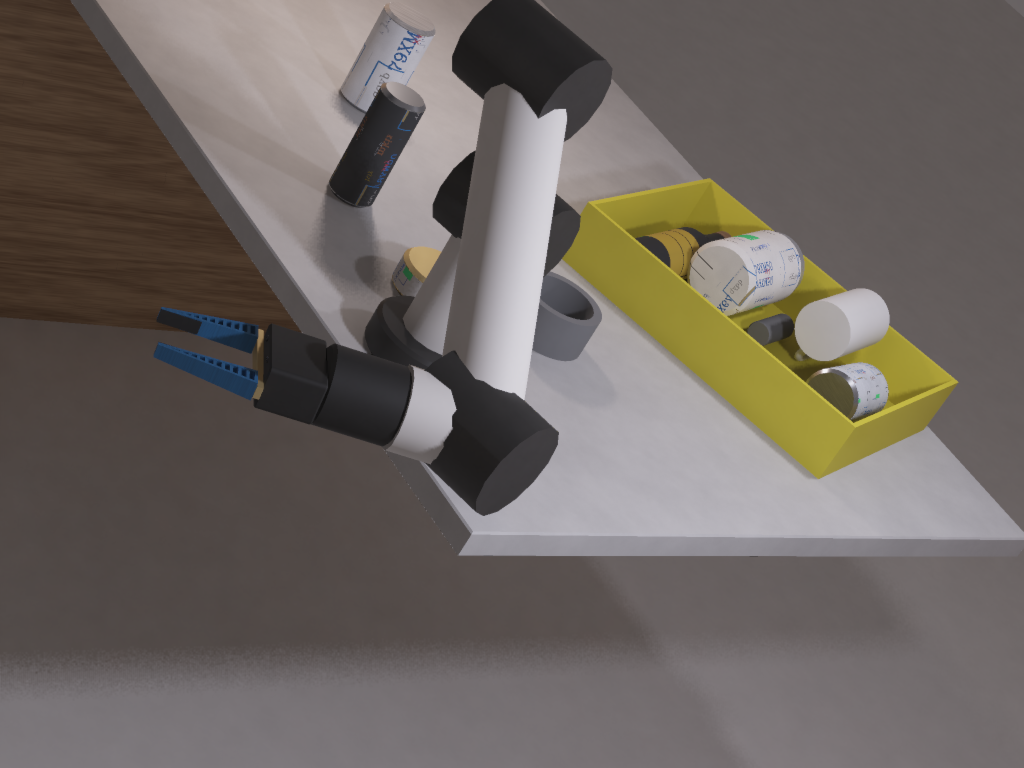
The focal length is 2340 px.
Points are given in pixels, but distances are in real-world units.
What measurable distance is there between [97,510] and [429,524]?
56.4 cm

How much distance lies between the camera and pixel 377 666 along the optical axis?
308.2 centimetres

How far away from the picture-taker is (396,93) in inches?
96.57

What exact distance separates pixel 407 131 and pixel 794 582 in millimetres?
1603

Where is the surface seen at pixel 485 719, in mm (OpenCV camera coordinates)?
(-35, 446, 3107)

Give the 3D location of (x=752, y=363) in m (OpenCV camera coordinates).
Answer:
(0.263, -0.022, 2.557)

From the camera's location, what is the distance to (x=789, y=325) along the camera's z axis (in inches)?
108.72

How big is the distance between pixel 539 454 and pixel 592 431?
0.415m

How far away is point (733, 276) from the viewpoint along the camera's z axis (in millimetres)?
2683

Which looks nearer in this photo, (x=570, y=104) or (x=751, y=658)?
(x=570, y=104)

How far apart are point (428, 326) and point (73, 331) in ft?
4.078

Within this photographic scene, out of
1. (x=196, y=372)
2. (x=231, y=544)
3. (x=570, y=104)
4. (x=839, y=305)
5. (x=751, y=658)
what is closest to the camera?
(x=196, y=372)

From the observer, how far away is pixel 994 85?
6.906m

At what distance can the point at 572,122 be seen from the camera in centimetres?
206.3

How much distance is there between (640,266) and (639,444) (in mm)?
291

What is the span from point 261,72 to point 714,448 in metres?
0.682

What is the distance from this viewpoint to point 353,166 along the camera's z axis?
248.1 centimetres

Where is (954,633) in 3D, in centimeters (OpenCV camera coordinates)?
(75.3, 42.4, 397.6)

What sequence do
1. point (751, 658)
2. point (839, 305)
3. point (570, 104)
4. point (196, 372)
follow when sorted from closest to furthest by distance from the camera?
point (196, 372), point (570, 104), point (839, 305), point (751, 658)

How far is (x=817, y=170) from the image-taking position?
5.521 m

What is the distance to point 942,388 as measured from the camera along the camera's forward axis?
2.714 meters

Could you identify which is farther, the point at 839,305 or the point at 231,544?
the point at 231,544
